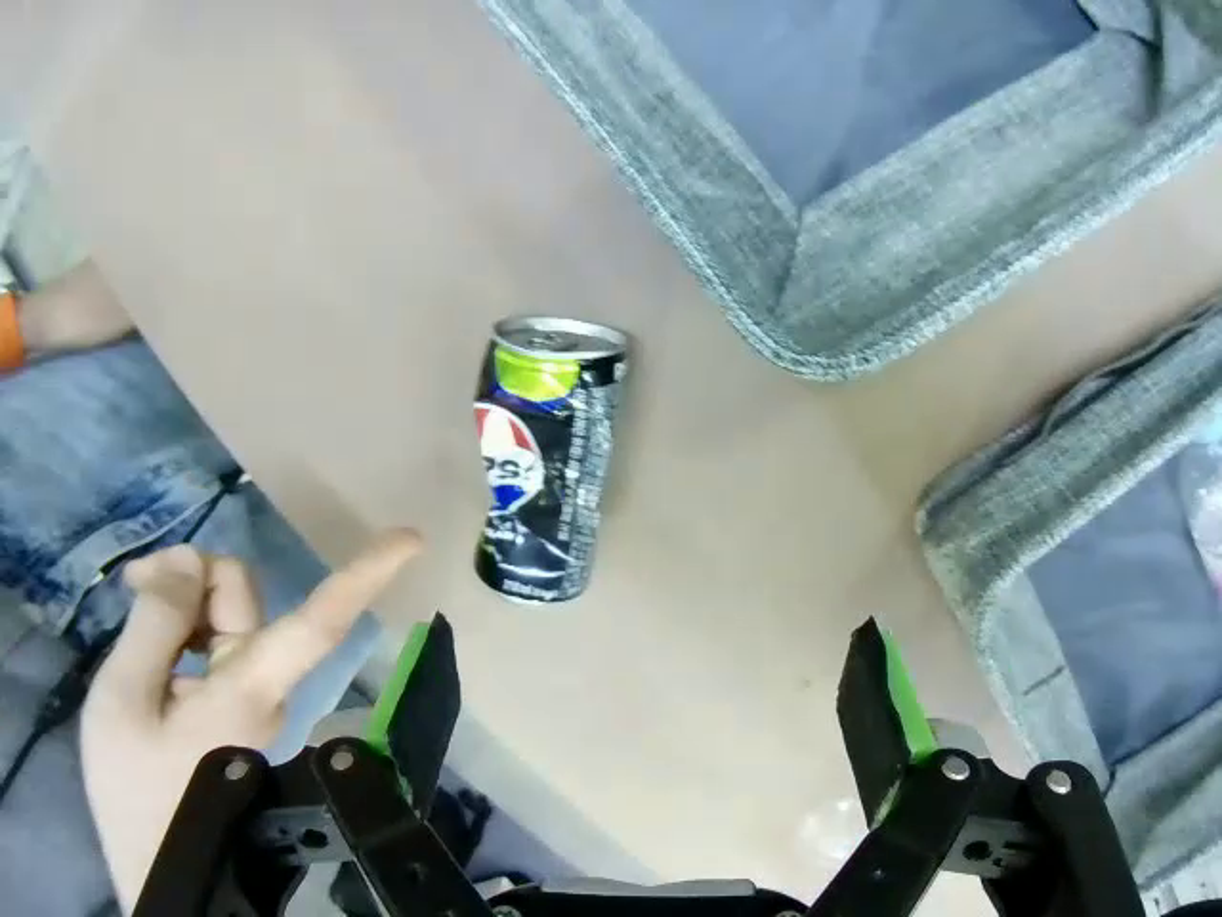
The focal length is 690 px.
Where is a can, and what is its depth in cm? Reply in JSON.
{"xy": [554, 373], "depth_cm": 23.6}
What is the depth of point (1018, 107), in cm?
20.3
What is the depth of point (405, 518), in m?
0.33
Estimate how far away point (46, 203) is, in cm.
28.6
